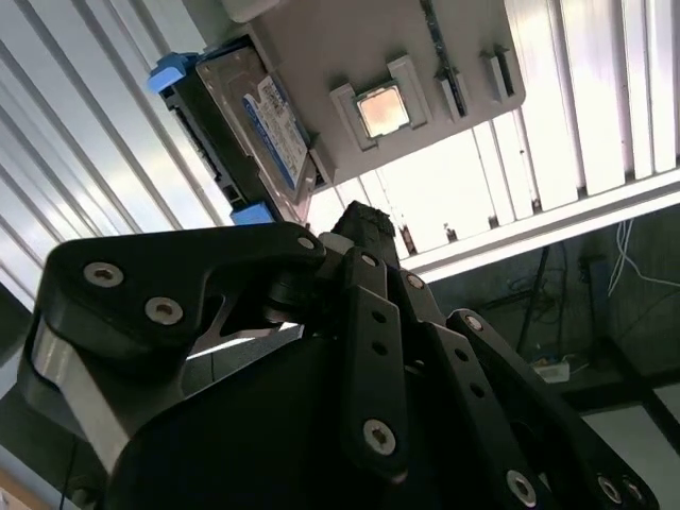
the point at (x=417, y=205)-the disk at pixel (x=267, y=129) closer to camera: the disk at pixel (x=267, y=129)
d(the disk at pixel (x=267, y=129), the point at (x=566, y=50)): 9 inches
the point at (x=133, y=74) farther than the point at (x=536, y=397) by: 9 inches
